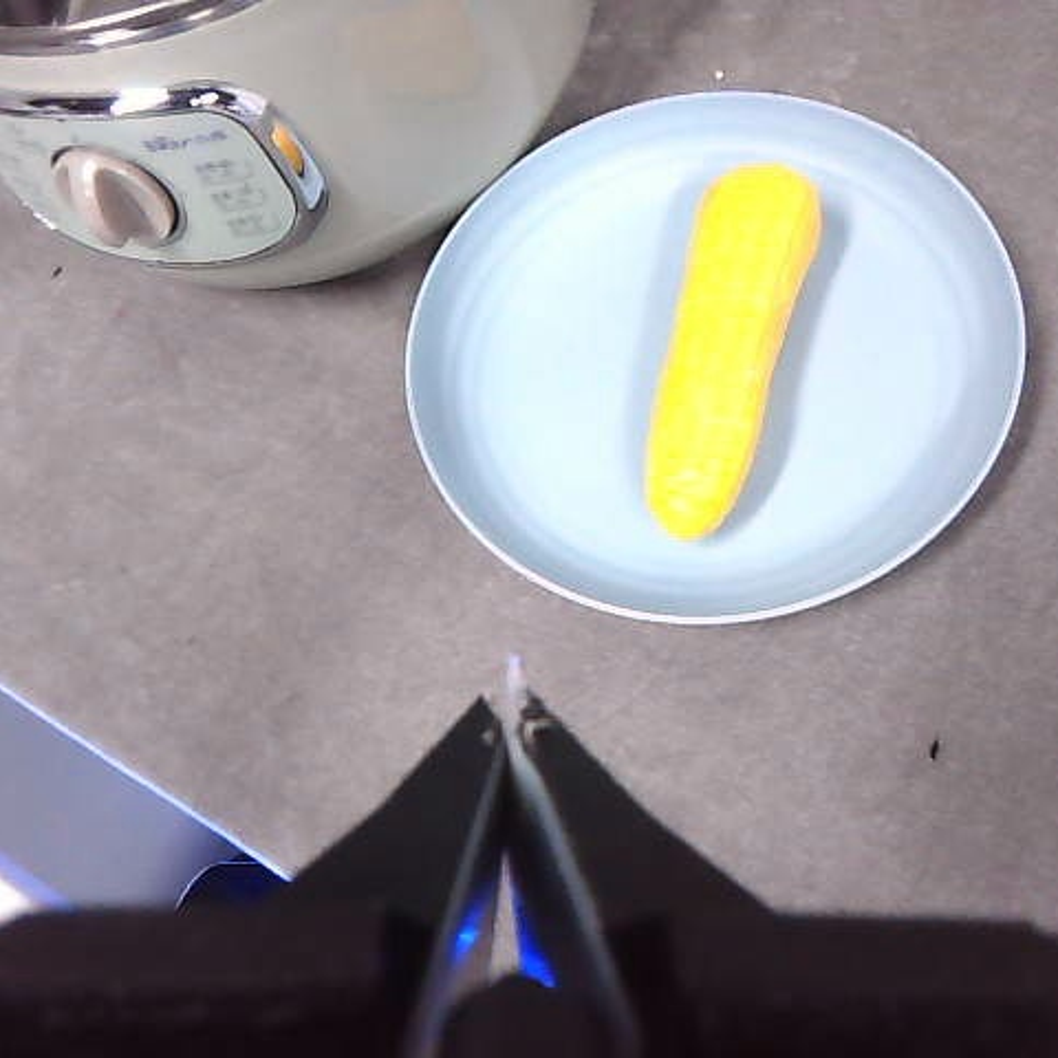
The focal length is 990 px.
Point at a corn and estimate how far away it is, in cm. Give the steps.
Position in the image: (752, 247)
Edges: (684, 539), (773, 163)
Apparent span = √((773 − 684)² + (539 − 163)²) = 386 px
True span ≈ 13.1 cm
Depth = focal length × true span / apparent span = 990 × 13.1 / 386 = 33.6 cm
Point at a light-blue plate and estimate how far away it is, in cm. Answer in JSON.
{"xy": [543, 318], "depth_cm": 36.8}
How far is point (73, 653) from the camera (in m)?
0.36
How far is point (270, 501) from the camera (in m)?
0.37
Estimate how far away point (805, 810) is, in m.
0.29
